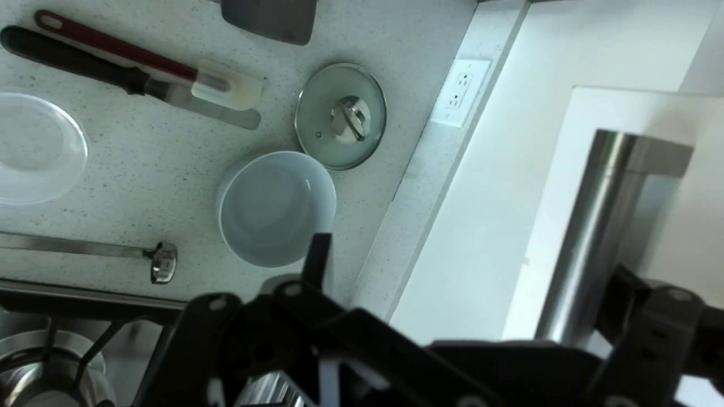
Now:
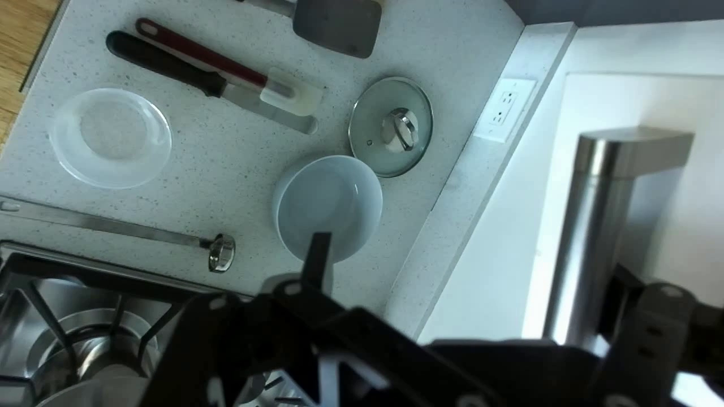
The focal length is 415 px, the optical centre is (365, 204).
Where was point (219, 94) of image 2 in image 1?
[144, 91]
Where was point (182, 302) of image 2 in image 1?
[127, 318]
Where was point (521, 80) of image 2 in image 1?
[476, 61]
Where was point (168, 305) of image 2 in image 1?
[108, 323]
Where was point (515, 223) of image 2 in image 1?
[474, 210]
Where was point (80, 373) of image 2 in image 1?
[8, 404]
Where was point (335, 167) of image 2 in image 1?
[281, 163]
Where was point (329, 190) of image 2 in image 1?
[279, 187]
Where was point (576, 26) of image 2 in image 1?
[528, 1]
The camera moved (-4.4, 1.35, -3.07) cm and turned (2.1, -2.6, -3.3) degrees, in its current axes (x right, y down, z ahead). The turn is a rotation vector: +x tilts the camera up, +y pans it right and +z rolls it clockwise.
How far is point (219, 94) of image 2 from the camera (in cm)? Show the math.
Match in image 1: (144, 91)
Lens distortion: small
Corrected for the turn = (144, 91) rotated by (-2.1, 2.6, 3.3) degrees = (176, 98)
Disparity in x = 176 - 219 = -43 px
Pixels from centre = 176 - 365 = -189 px
Depth = (focal length × move right - pixels from centre × move ahead) / disparity = (415 × (-4.4) - (-189) × (-3.07)) / (-43) = (-1826 - 580.23) / (-43) = -2406.23 / (-43) = 56.0 cm
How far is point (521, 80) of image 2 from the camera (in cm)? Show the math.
Match in image 1: (476, 61)
Lens distortion: small
Corrected for the turn = (476, 61) rotated by (-2.1, 2.6, 3.3) degrees = (503, 83)
Disparity in x = 503 - 521 = -18 px
Pixels from centre = 503 - 365 = 138 px
Depth = (focal length × move right - pixels from centre × move ahead) / disparity = (415 × (-4.4) - 138 × (-3.07)) / (-18) = (-1826 - (-423.66)) / (-18) = -1402.34 / (-18) = 77.9 cm
